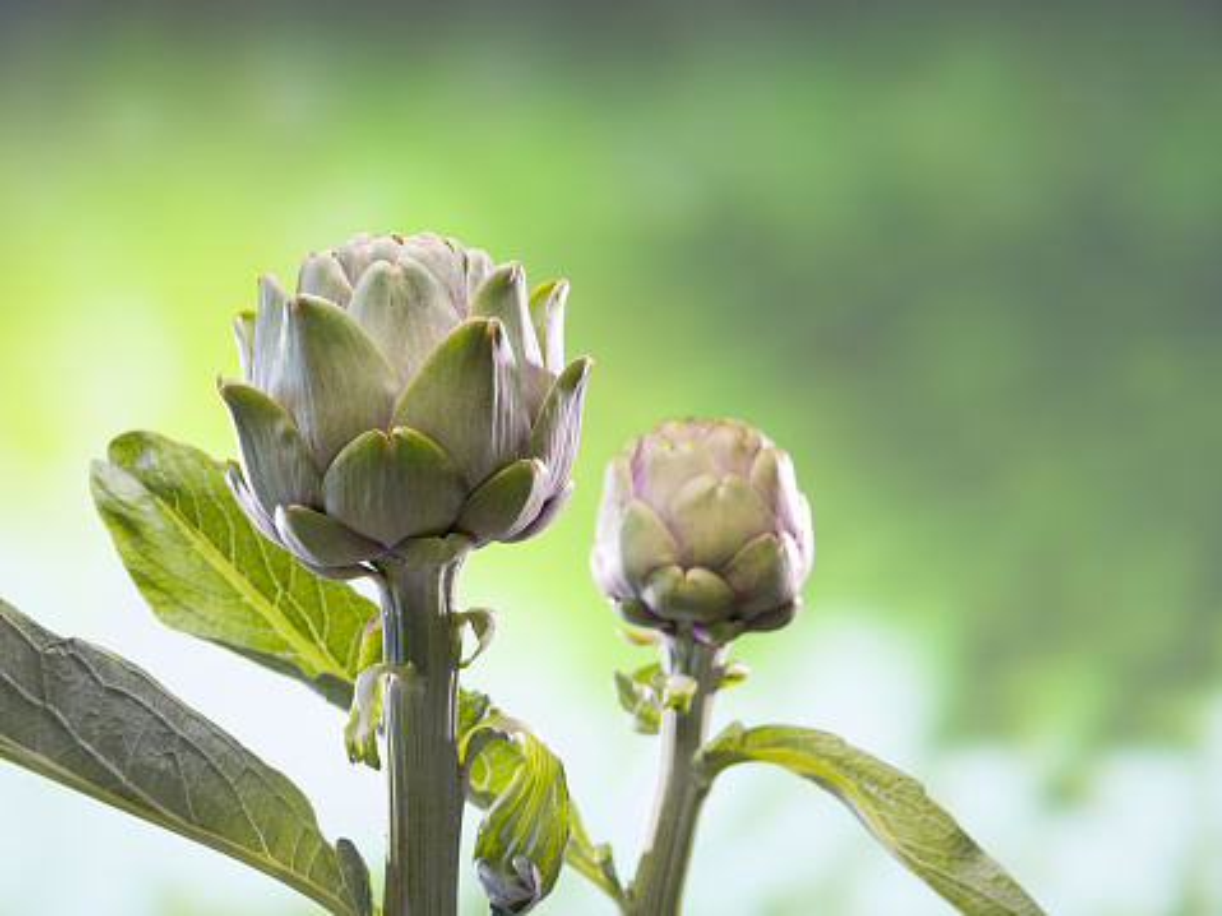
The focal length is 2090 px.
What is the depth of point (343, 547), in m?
0.505
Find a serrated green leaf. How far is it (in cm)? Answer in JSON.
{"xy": [223, 567], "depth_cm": 63.1}
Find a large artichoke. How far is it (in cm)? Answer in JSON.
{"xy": [404, 404], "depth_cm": 49.5}
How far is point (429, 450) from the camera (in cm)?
49.0
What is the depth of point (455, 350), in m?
0.491
